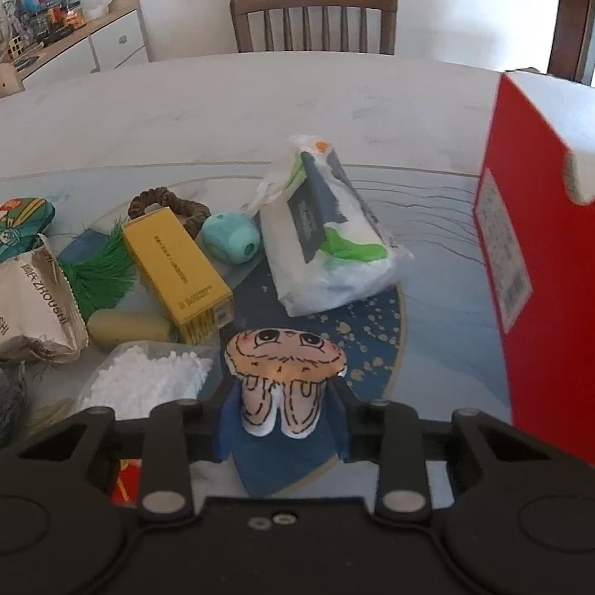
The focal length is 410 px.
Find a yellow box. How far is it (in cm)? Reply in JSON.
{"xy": [186, 283], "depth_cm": 20.1}
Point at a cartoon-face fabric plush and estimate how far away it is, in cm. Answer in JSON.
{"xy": [283, 369], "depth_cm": 12.7}
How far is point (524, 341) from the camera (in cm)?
17.2
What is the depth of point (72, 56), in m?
0.76
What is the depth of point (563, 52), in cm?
204.5
